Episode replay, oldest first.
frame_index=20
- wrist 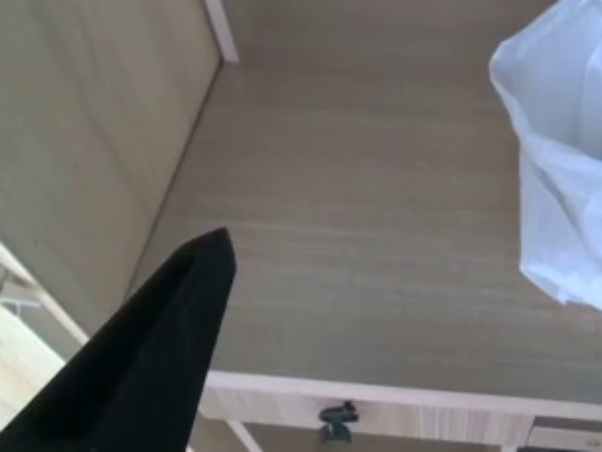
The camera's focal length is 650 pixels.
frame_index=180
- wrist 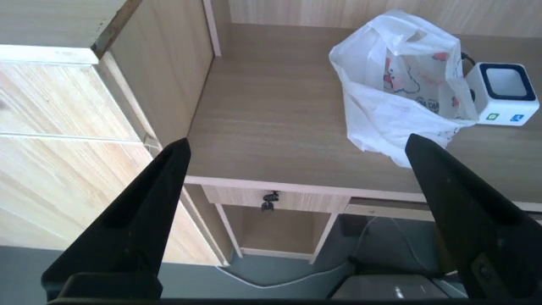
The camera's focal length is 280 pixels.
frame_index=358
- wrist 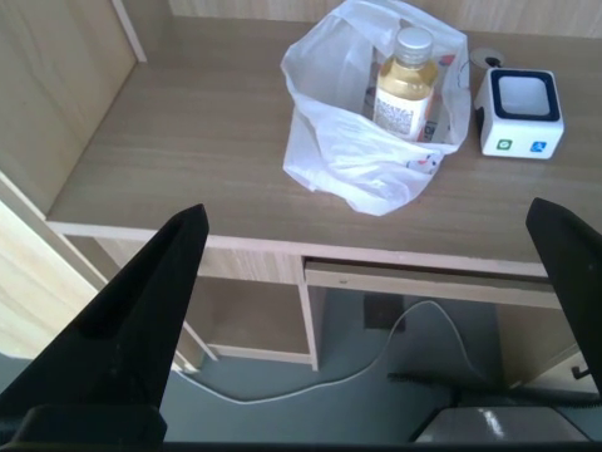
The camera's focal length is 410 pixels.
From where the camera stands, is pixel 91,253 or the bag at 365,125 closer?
the bag at 365,125
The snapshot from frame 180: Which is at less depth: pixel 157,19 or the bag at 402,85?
pixel 157,19
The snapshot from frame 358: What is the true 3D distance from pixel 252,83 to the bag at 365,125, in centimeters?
27.9 centimeters
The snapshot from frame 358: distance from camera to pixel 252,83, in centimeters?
65.9 centimeters
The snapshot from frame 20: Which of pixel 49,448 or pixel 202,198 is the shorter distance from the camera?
pixel 49,448
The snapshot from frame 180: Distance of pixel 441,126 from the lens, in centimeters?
43.4 centimeters
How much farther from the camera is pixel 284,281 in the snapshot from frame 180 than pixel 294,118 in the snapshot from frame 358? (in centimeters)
47.8 centimeters
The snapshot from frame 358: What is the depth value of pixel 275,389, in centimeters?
104.6 centimeters
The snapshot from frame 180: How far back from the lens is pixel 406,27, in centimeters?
53.8 centimeters
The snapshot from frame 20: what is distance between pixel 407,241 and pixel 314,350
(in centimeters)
11.4 centimeters
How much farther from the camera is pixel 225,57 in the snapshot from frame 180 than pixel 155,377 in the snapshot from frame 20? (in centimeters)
55.1 centimeters
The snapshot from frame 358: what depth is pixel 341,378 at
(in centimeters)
104.9 centimeters
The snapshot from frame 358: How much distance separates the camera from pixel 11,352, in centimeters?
106.0 centimeters
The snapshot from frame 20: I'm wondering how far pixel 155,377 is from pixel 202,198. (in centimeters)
46.6 centimeters
